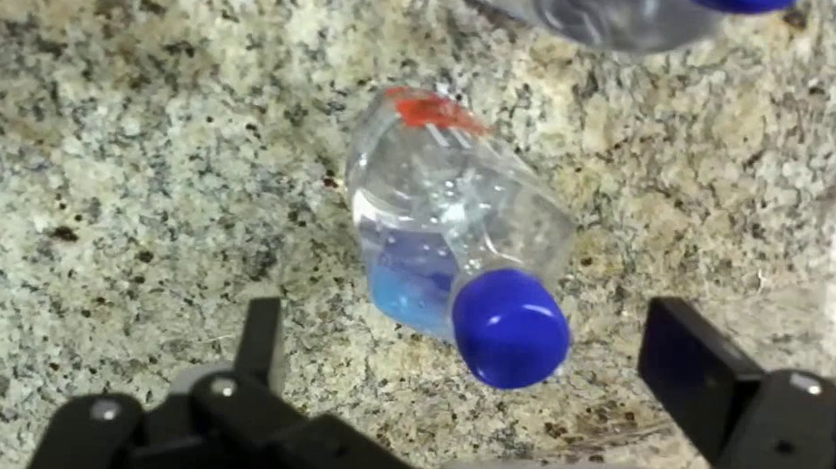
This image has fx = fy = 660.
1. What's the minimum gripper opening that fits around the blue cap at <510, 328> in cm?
2.9
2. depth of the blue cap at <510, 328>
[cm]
17.8
